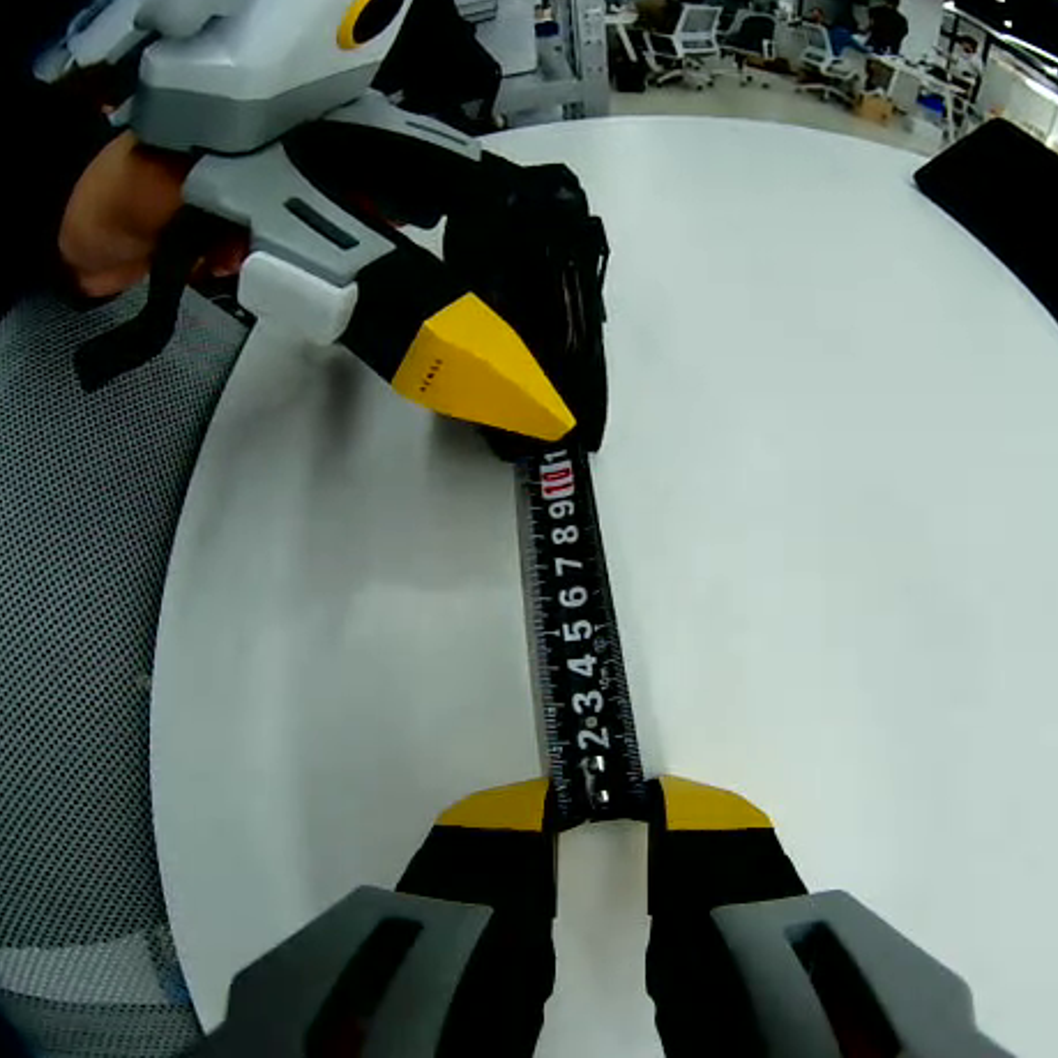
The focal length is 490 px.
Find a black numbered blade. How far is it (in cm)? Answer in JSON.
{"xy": [595, 780], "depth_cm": 10.6}
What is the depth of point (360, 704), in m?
0.14
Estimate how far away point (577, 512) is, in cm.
13.5
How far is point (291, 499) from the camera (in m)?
0.18
